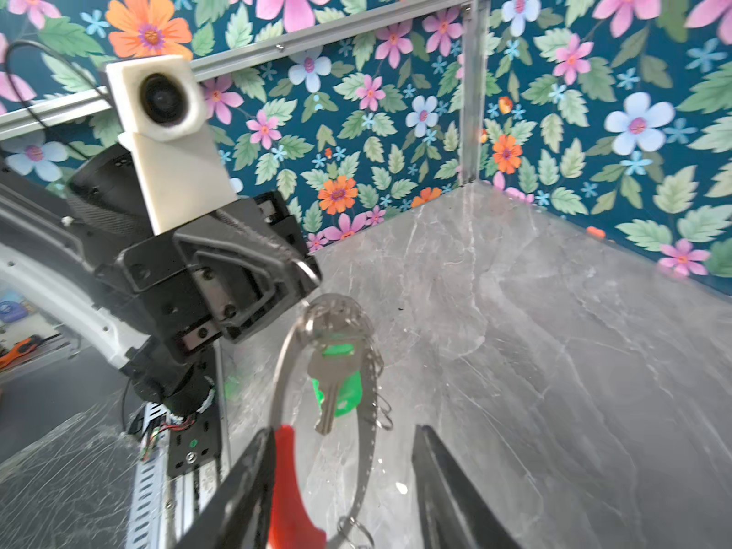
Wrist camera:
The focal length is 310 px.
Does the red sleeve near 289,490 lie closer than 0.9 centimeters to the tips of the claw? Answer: no
